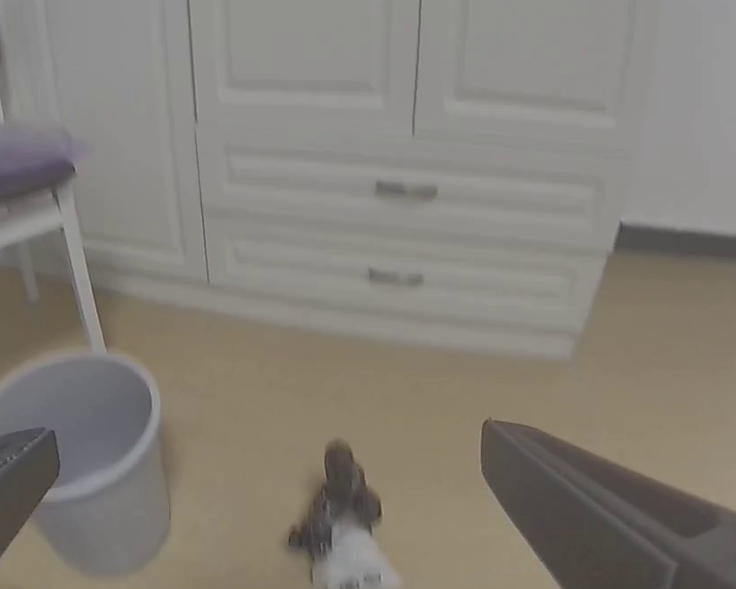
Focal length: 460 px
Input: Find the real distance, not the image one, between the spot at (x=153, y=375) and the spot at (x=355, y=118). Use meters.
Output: ~0.621 meters.
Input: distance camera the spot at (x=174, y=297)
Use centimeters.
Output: ~102.6 centimeters.
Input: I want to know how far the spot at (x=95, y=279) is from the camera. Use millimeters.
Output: ~1027 millimeters.
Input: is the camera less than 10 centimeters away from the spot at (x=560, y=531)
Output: Yes.
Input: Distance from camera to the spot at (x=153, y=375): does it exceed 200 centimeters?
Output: No.
